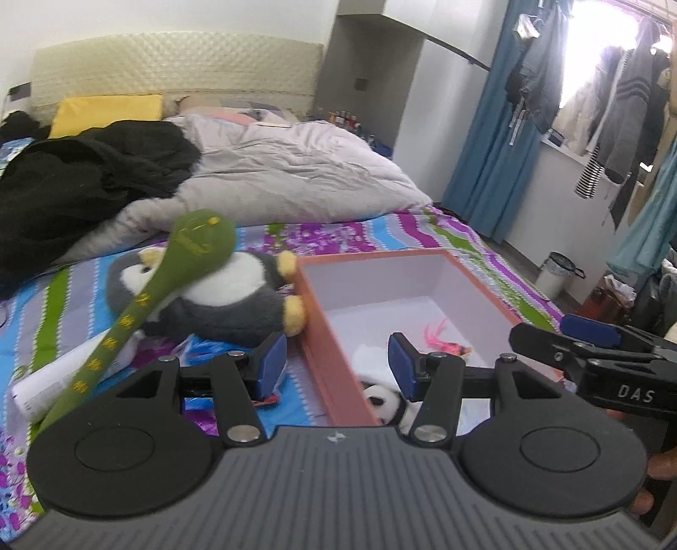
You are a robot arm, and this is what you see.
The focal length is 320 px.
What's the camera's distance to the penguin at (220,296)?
Its depth is about 40.7 centimetres.
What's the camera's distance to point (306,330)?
Its depth is about 44.1 centimetres.
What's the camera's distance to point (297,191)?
Its depth is about 73.8 centimetres.
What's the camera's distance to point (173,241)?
Its depth is about 40.3 centimetres.
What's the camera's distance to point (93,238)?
Its depth is about 48.7 centimetres.
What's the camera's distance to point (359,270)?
Its depth is about 53.8 centimetres.
